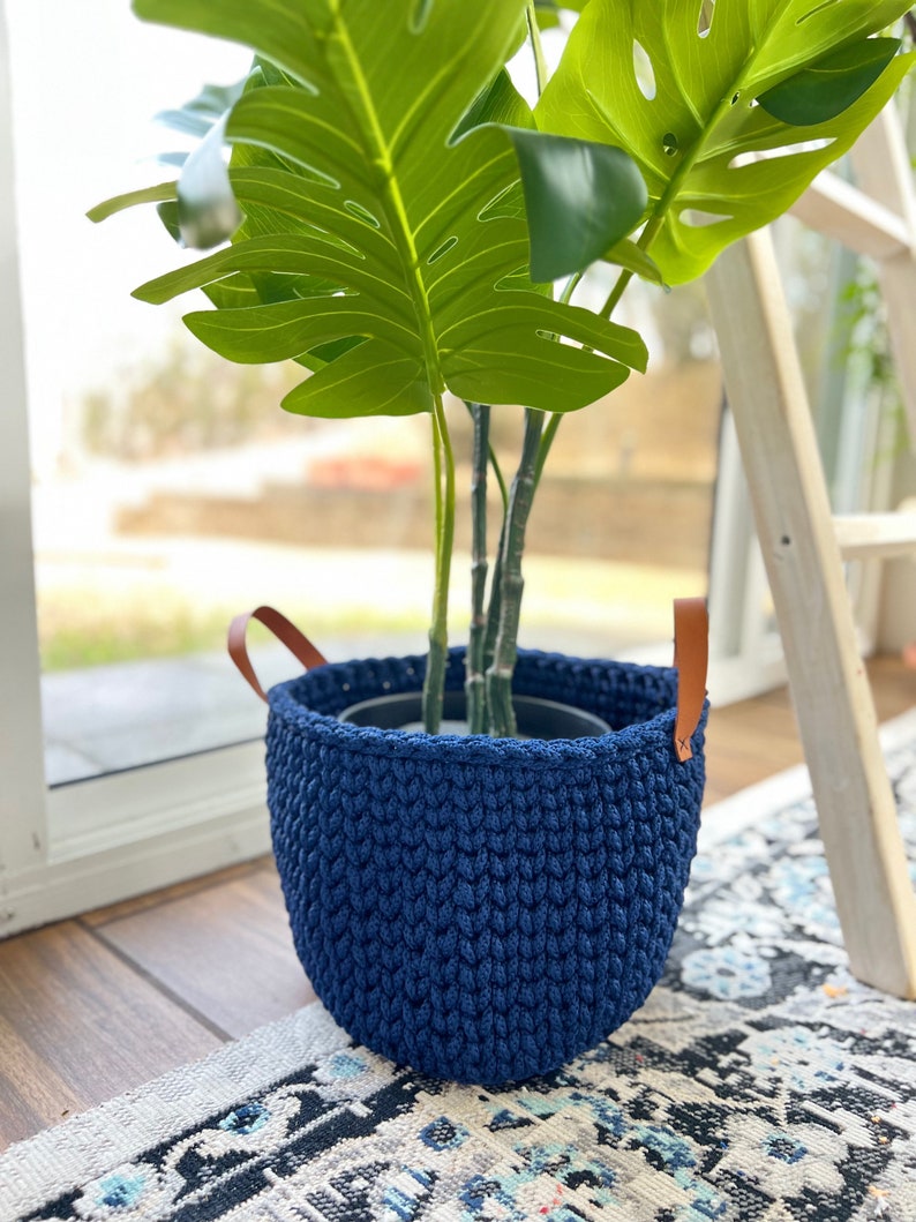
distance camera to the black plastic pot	110.0cm
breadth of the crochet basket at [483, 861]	25.5cm
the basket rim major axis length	25.1cm
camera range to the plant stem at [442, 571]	96.9cm
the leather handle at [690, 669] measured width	1.7cm
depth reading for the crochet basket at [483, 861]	87.3cm
